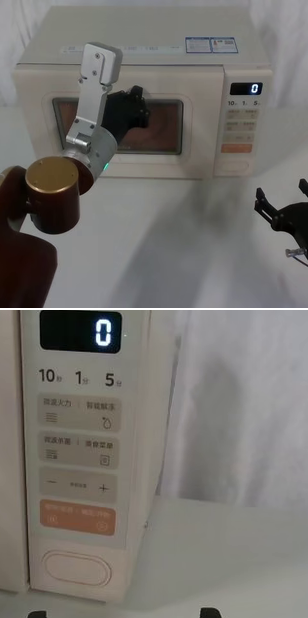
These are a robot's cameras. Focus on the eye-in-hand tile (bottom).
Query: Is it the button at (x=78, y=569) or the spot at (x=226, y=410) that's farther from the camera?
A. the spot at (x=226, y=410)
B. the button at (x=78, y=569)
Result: A. the spot at (x=226, y=410)
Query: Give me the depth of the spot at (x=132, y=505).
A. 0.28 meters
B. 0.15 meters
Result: A. 0.28 meters
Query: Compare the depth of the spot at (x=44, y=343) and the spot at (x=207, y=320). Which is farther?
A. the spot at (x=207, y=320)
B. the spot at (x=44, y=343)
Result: A. the spot at (x=207, y=320)
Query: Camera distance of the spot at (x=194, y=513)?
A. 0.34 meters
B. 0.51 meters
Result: B. 0.51 meters
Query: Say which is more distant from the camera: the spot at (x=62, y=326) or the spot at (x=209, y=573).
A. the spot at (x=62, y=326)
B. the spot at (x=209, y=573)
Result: B. the spot at (x=209, y=573)
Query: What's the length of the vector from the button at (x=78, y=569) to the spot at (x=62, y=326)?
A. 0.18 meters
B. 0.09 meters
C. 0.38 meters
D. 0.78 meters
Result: A. 0.18 meters
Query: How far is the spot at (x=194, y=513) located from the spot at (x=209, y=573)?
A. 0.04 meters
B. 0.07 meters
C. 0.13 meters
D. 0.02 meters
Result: C. 0.13 meters
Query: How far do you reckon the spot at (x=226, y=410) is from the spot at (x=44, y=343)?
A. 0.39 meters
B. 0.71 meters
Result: A. 0.39 meters
